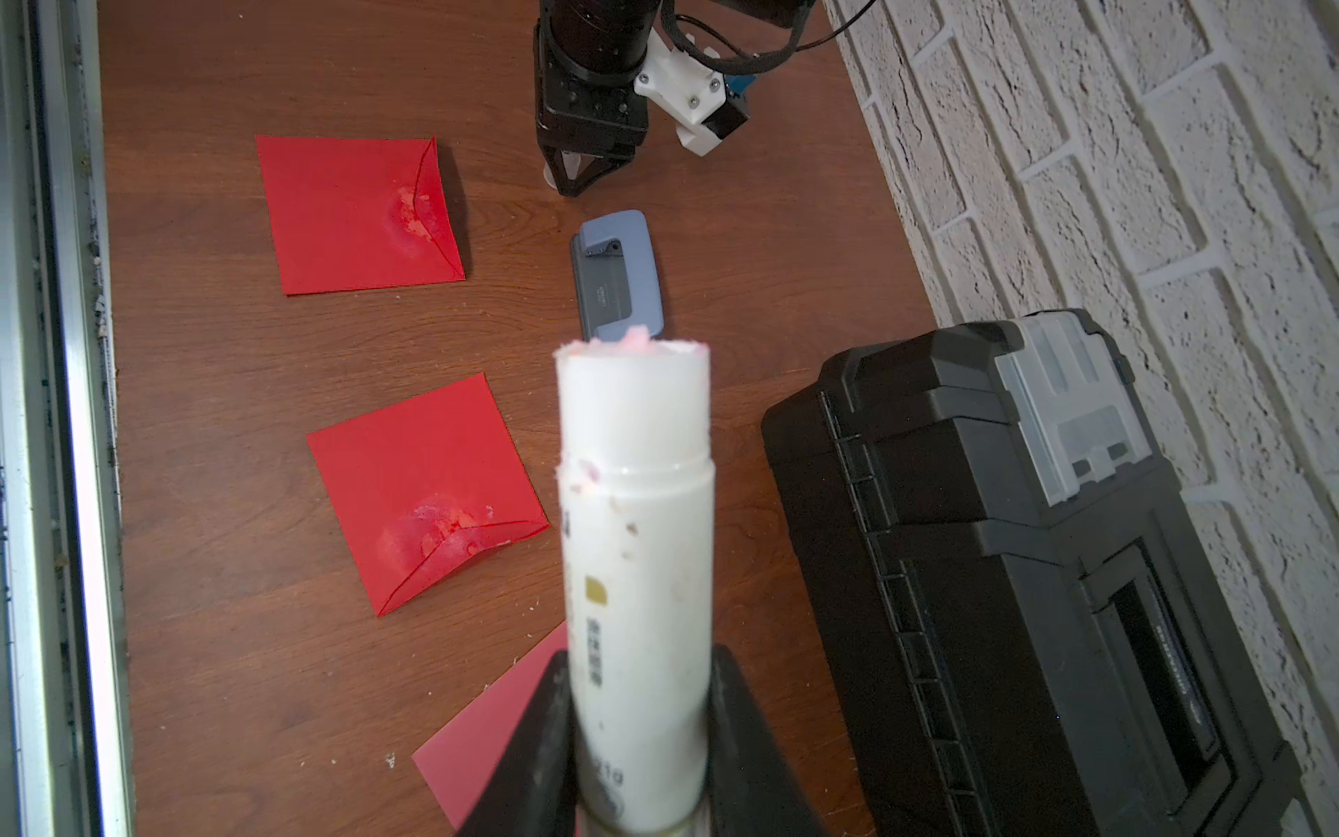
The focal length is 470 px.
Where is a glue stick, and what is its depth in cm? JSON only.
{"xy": [634, 388], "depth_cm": 6.1}
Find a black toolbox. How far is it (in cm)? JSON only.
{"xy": [1048, 687], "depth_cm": 23.4}
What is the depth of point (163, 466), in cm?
25.2
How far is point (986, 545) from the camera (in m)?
0.25
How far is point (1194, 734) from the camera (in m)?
0.25
